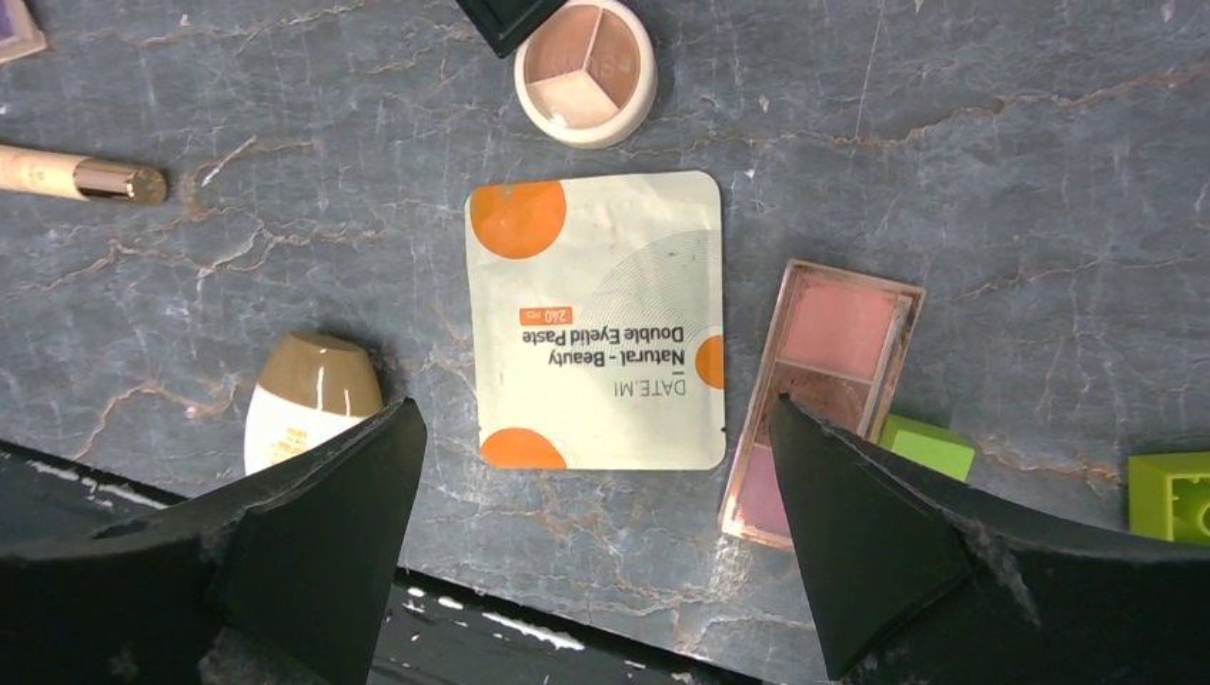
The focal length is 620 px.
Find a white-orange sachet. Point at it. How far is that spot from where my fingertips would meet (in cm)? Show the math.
Where the fingertips would meet: pixel (595, 414), depth ~ 15.0 cm
White-orange sachet: pixel (600, 321), depth ~ 23.6 cm
Forward = object depth - fingertip depth = 23.6 - 15.0 = 8.6 cm
Right of the fingertips ~ 0.1 cm
Down from the fingertips ~ -2.5 cm
Straight-line distance = sqrt(forward**2 + right**2 + down**2) = sqrt(8.6**2 + 0.1**2 + (-2.5)**2) = 9.0 cm
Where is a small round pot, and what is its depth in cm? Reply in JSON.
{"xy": [585, 69], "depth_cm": 21.2}
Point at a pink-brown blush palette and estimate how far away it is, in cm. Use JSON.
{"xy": [835, 357], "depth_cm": 21.7}
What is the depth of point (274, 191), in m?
0.259
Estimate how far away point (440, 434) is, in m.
0.261
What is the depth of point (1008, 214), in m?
0.207
